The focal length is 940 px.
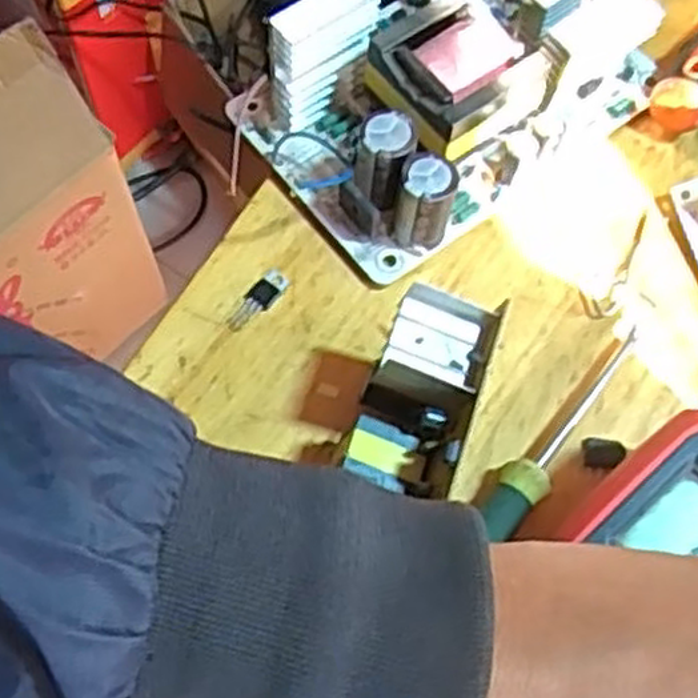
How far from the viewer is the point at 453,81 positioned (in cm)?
37.0

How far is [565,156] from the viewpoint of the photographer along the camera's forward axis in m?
0.405

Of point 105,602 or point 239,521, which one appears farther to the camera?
point 239,521

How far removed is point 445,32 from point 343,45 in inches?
1.60

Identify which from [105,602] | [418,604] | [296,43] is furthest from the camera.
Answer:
[296,43]

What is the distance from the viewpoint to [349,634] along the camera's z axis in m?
0.197

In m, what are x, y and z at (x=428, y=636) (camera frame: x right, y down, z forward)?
(0.017, 0.061, 0.199)

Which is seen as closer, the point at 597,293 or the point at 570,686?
the point at 570,686

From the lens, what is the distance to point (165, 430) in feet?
0.698

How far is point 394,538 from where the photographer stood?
21.7cm

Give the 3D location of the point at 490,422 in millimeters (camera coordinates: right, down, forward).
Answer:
(54, 28, 362)

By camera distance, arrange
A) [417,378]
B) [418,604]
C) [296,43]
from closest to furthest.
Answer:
[418,604], [417,378], [296,43]

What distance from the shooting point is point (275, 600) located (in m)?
0.197

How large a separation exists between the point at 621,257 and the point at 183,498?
24.8 cm

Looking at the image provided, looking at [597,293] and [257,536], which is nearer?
[257,536]

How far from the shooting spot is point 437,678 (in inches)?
7.64

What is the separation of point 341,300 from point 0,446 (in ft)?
0.696

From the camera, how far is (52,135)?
2.250 ft

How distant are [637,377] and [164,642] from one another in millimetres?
238

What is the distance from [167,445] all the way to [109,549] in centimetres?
3.3

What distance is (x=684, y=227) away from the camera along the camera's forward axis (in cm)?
39.3

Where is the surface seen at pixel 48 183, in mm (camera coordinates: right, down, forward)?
(-227, -125, 707)

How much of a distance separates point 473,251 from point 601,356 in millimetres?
66
